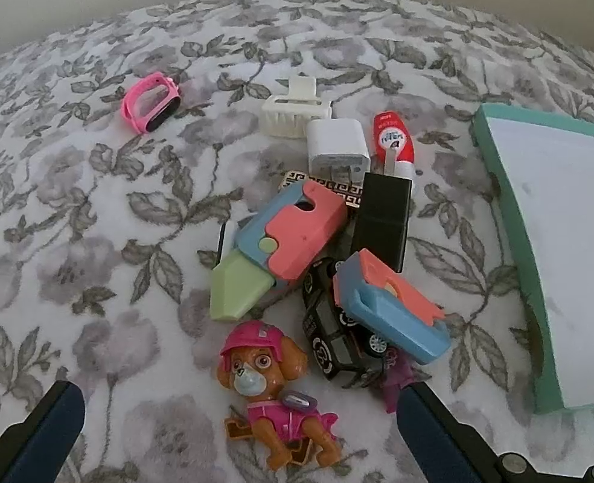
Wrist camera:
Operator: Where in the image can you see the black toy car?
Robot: [330, 331]
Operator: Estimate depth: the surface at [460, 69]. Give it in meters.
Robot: 0.330
